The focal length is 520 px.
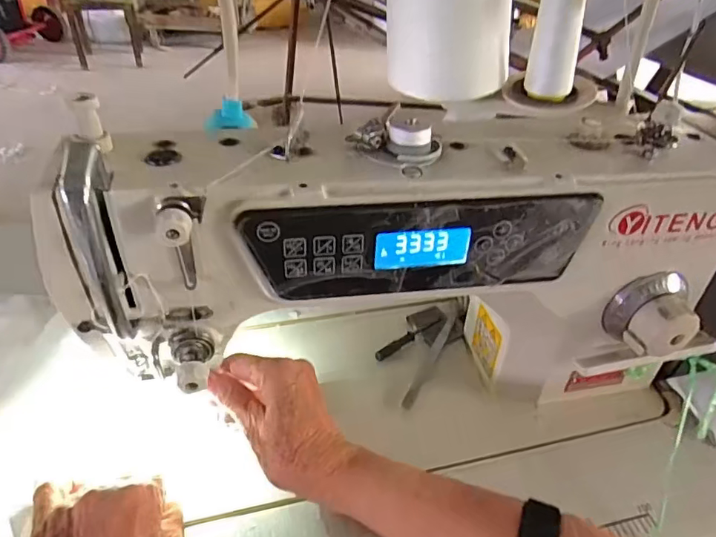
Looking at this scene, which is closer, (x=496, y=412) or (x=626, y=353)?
(x=626, y=353)

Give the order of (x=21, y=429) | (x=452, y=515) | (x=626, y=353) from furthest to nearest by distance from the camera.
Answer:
(x=626, y=353) → (x=21, y=429) → (x=452, y=515)

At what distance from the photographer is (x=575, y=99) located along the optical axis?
632 millimetres

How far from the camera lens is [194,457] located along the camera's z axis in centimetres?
38.2

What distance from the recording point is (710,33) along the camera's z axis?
5.163 ft

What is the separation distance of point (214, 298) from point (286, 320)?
0.656 feet

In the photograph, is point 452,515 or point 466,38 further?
point 466,38

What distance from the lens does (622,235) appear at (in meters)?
0.33

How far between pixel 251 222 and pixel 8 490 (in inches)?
8.51

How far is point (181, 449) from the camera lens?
1.256 ft

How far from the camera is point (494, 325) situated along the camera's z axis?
0.41 metres

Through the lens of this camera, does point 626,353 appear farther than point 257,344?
No

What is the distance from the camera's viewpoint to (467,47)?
606 millimetres

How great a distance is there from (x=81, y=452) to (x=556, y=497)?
32.9 cm

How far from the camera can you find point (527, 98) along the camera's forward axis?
642 mm

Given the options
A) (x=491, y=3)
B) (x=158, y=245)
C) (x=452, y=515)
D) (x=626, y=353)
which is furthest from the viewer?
(x=491, y=3)

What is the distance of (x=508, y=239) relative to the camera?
308mm

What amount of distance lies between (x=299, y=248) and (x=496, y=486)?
24.2 centimetres

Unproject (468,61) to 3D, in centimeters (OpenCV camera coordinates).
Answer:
(13.3, -24.9, 61.7)

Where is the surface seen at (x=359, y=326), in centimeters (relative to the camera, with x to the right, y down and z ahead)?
(0.2, 5.5, 49.2)

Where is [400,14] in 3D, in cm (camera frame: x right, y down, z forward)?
(5.0, -29.9, 61.0)

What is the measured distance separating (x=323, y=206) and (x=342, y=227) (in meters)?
0.02

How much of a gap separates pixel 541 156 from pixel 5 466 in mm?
367
